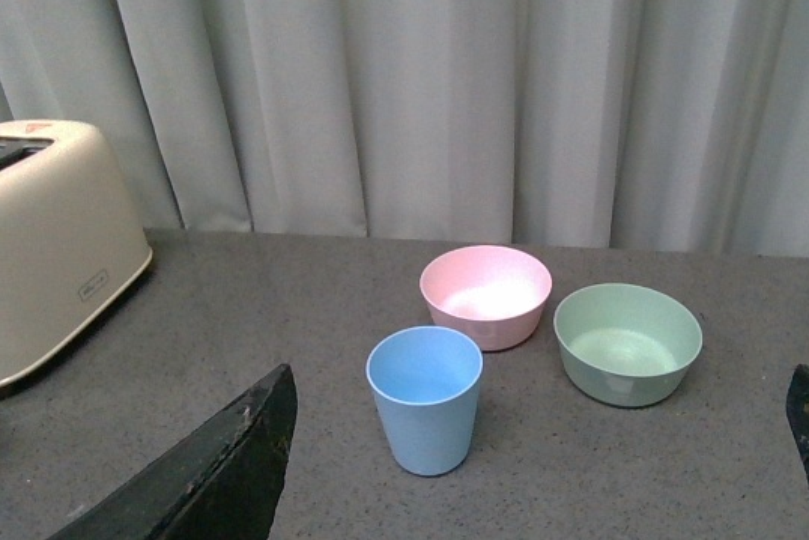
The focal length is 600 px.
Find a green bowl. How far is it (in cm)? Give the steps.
Position in the image: (632, 340)
Opposite edges: (560, 345), (701, 345)
Apparent size = 701 - 560 = 141 px
Actual size ≈ 11.6 cm
Distance from the camera = focal length · actual size / apparent size = 600 · 11.6 / 141 = 49.4 cm
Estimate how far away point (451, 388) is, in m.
0.445
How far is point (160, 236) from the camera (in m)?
0.716
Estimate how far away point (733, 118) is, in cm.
62.7
